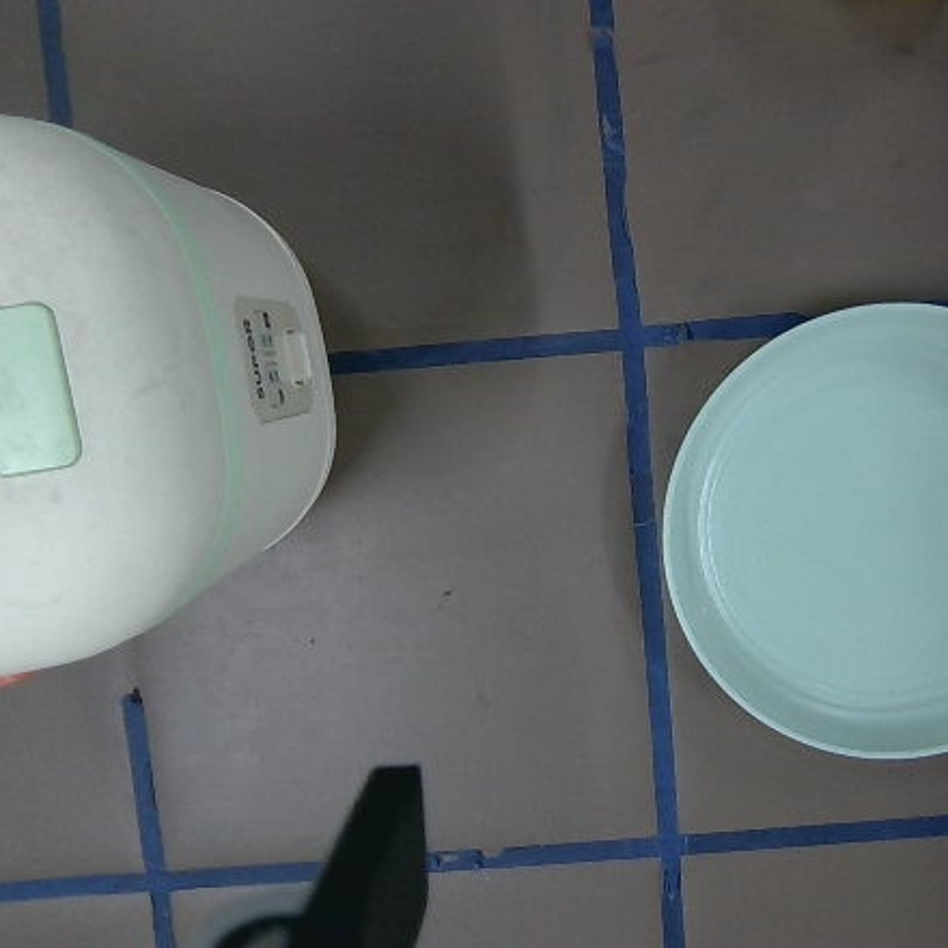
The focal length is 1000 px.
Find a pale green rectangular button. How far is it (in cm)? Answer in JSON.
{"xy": [18, 378], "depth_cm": 27.1}
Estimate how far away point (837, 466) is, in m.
0.451
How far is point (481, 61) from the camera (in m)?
0.444
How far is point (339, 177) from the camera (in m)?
0.450
